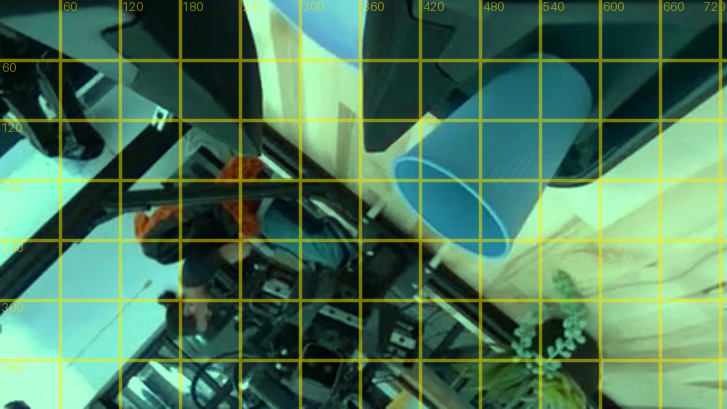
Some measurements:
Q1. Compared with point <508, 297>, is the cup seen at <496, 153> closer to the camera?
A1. Yes.

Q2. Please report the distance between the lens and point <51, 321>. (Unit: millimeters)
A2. 4418mm.

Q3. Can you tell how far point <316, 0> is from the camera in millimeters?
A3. 415mm.

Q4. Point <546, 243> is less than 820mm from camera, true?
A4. Yes.

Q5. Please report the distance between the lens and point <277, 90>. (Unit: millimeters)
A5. 679mm.

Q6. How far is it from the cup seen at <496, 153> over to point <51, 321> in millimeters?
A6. 4982mm.

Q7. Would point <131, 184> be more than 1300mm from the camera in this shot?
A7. No.

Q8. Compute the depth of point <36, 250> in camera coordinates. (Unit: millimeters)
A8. 724mm.

